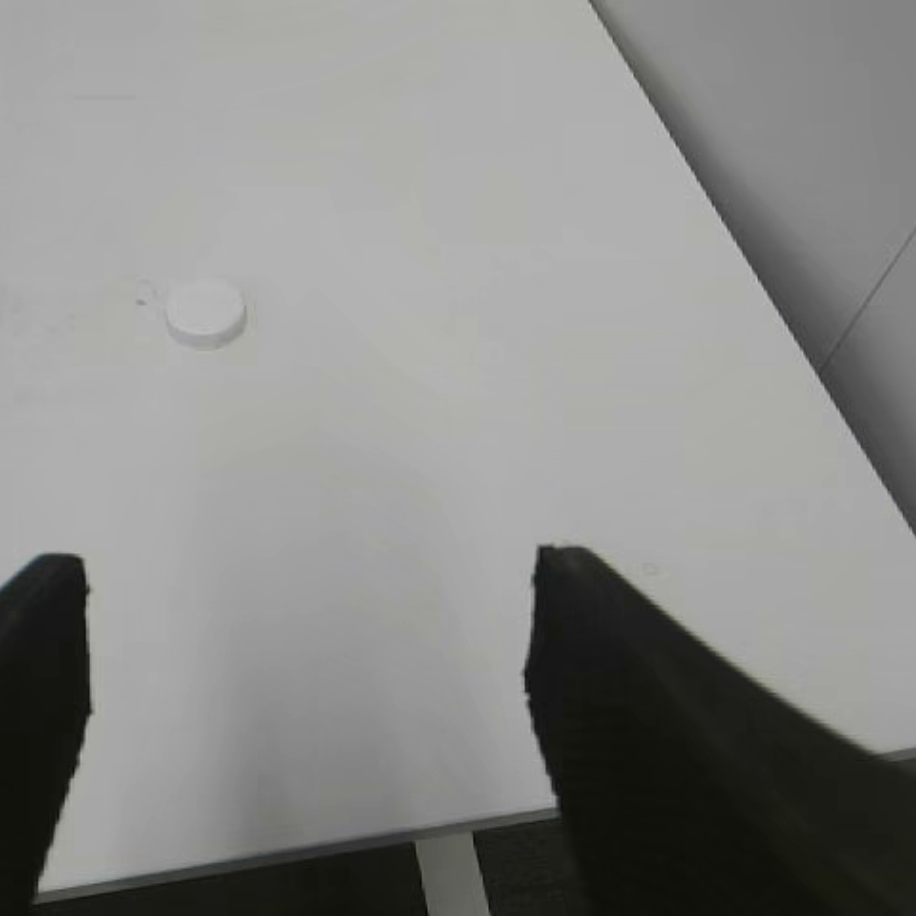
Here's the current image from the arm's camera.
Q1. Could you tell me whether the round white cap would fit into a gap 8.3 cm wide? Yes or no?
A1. Yes.

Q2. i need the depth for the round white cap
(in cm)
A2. 46.9 cm.

